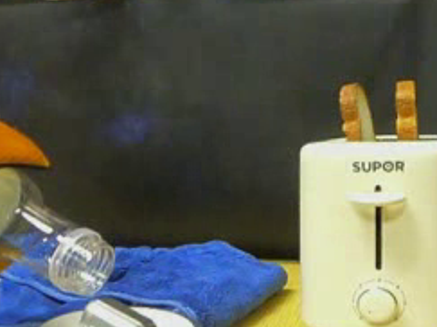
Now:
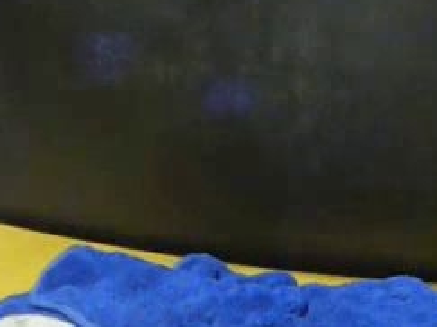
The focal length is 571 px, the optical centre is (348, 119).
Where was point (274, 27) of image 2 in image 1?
[135, 74]
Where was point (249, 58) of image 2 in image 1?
[118, 96]
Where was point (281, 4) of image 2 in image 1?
[139, 58]
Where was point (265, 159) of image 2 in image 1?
[132, 168]
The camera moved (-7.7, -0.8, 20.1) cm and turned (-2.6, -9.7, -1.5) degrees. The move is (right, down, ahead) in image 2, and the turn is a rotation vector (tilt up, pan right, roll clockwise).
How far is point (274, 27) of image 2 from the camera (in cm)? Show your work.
In image 1: (135, 74)
Lens distortion: too large to triangulate
Estimated depth: about 46.7 cm
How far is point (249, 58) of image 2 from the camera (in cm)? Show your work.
In image 1: (118, 96)
Lens distortion: too large to triangulate
Estimated depth: about 47.8 cm
